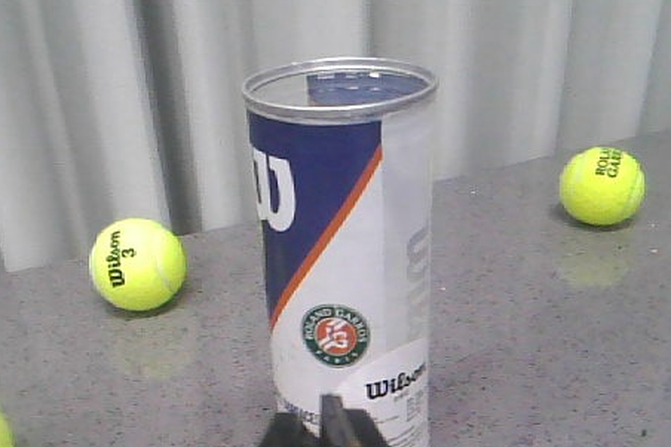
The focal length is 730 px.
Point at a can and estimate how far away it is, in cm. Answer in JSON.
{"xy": [339, 125], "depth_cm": 24.8}
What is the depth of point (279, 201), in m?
0.27
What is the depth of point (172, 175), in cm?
65.9
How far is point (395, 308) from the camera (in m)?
0.29
